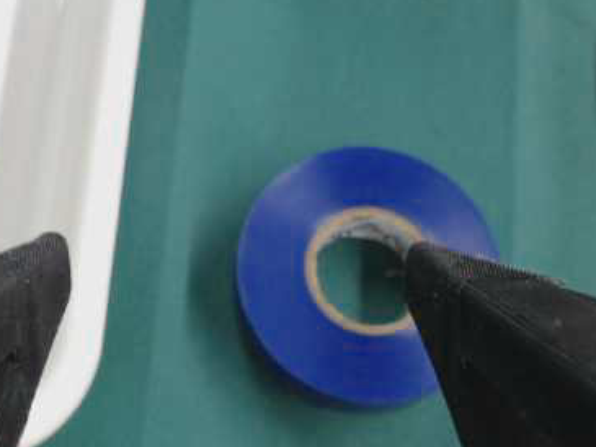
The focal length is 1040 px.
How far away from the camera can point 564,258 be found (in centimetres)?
32.2

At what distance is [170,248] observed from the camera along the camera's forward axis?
0.984 feet

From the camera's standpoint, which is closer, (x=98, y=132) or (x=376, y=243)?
(x=98, y=132)

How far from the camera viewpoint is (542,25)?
1.140 feet

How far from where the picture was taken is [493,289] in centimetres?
13.4

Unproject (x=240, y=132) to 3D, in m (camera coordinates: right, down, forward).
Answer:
(-0.017, -0.028, 0.316)

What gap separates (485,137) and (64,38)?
5.28 inches

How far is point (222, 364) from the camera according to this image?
0.292 meters

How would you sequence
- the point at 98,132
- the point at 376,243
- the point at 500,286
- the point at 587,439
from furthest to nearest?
the point at 376,243 > the point at 98,132 > the point at 500,286 > the point at 587,439

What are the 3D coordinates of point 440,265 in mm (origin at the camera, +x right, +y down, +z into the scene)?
(21, 6, 155)

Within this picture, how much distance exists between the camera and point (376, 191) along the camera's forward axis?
29.9 centimetres

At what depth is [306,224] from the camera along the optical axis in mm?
292

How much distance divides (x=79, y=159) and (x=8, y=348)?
13.2cm

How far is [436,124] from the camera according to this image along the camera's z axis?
329 mm

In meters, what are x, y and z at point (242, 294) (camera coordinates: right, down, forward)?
(-0.015, 0.019, 0.282)

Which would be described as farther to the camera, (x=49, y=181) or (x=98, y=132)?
(x=49, y=181)

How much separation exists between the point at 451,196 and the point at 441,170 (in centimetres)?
2.4

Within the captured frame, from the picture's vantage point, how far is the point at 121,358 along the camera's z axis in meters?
0.287

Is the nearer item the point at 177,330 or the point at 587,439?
the point at 587,439

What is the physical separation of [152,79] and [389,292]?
0.097 meters

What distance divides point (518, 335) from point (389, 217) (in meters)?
0.177

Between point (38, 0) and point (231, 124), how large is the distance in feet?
0.233

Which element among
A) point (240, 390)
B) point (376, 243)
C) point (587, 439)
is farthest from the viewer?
point (376, 243)
